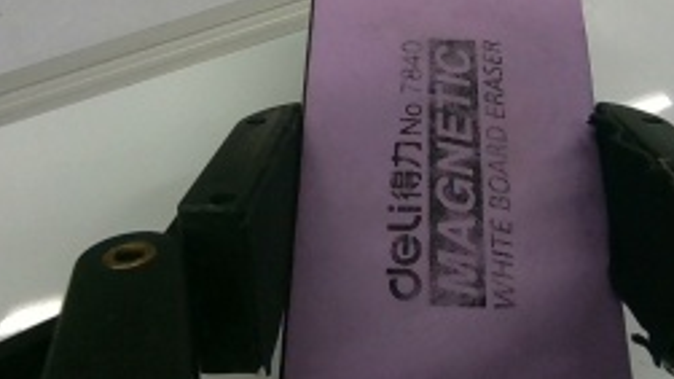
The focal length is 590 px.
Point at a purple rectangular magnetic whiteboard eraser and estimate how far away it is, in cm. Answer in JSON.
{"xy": [457, 353], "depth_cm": 7.7}
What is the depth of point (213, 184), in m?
0.073
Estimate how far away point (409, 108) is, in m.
0.092
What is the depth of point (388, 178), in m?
0.087
